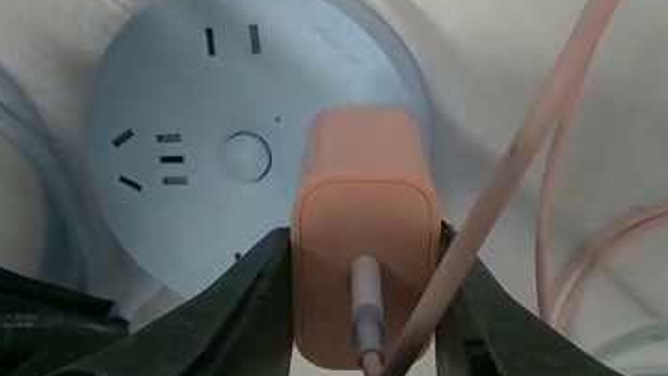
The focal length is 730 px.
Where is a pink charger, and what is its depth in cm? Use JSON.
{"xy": [365, 200], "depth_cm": 13.2}
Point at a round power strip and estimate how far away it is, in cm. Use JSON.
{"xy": [216, 79], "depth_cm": 20.3}
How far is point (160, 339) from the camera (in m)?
0.085
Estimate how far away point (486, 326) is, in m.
0.092
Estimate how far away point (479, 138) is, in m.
0.226
